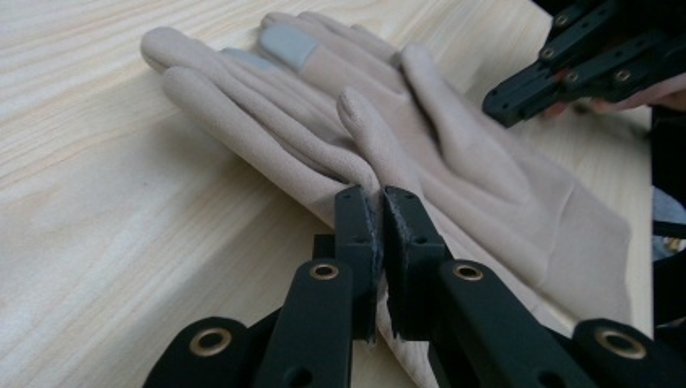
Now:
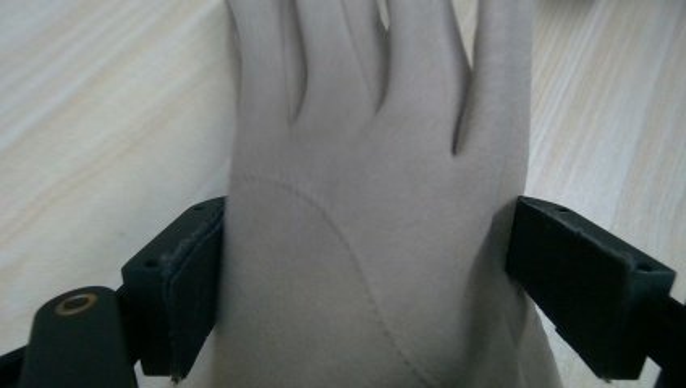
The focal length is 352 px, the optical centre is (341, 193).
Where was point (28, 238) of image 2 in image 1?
[61, 172]
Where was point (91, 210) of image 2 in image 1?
[120, 161]
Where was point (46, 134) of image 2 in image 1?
[86, 96]
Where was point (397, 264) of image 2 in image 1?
hidden
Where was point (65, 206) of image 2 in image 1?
[98, 153]
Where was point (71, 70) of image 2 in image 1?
[114, 53]
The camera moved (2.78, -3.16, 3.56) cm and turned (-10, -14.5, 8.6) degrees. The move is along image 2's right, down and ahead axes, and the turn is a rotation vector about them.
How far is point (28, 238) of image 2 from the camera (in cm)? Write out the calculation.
Same point in image 1: (61, 172)
Lens distortion: small
With the camera's turn undone = (61, 172) rotated by (10, 14.5, -8.6) degrees = (177, 148)
Shift in x = 177 − 28 = 149 px
Pixels from centre = 177 − 341 = -164 px
Depth = (focal length × move right − pixels from centre × move ahead) ÷ shift = (352 × 2.78 − (-164) × 3.56) ÷ 149 = (978.56 − (-583.84)) ÷ 149 = 1562.4 ÷ 149 = 10.5 cm
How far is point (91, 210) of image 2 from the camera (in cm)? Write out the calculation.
Same point in image 1: (120, 161)
Lens distortion: small
With the camera's turn undone = (120, 161) rotated by (10, 14.5, -8.6) degrees = (219, 129)
Shift in x = 219 − 91 = 128 px
Pixels from centre = 219 − 341 = -122 px
Depth = (focal length × move right − pixels from centre × move ahead) ÷ shift = (352 × 2.78 − (-122) × 3.56) ÷ 128 = (978.56 − (-434.32)) ÷ 128 = 1412.88 ÷ 128 = 11.0 cm
